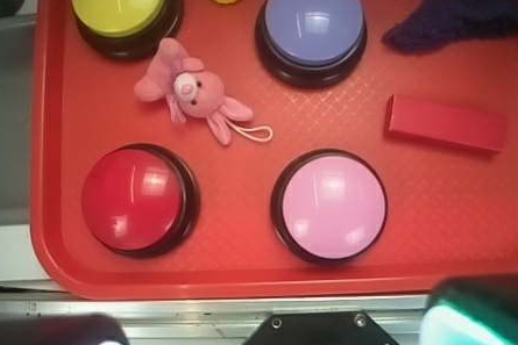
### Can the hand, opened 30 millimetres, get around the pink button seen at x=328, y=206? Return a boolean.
False

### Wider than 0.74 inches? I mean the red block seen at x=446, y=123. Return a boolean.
True

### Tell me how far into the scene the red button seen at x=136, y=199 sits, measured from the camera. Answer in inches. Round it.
Roughly 11 inches from the viewpoint.

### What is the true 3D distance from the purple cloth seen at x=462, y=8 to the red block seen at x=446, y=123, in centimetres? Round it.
Roughly 10 centimetres in a straight line.

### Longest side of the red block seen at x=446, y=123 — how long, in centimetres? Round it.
Best guess, 10 centimetres.

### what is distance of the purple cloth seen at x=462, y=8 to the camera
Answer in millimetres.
Close to 300 millimetres.

